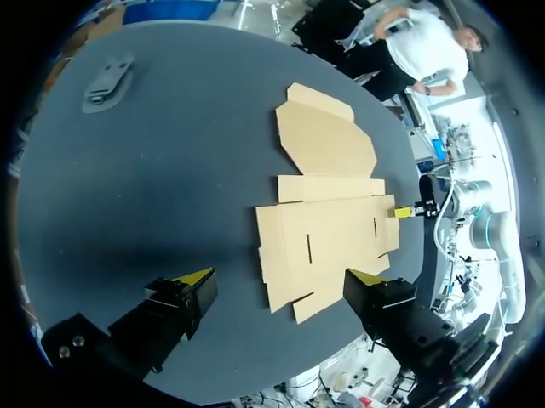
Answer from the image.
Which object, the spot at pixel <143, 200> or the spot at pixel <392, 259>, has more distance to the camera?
The spot at pixel <392, 259> is the more distant one.
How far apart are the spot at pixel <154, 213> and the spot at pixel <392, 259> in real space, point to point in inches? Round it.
approx 20 inches
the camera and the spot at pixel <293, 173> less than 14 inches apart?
Yep
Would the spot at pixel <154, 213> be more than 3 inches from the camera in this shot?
Yep
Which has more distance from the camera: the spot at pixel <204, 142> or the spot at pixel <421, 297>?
The spot at pixel <421, 297>, it's more distant.
